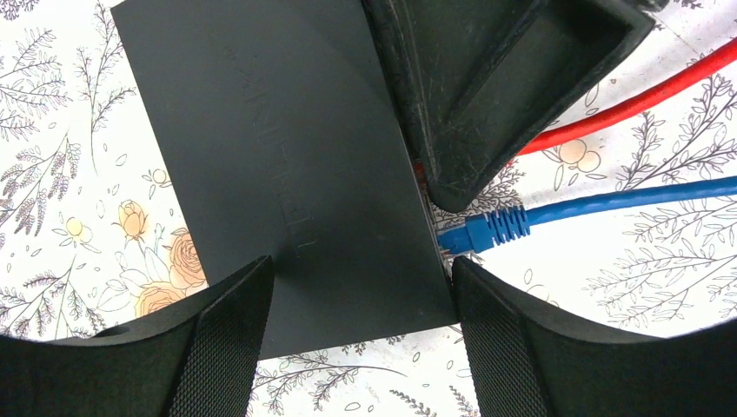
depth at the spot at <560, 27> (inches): 4
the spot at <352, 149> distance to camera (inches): 5
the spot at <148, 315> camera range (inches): 3
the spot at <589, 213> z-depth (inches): 5
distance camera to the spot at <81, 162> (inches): 8
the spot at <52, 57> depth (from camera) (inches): 7
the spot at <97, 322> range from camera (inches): 8
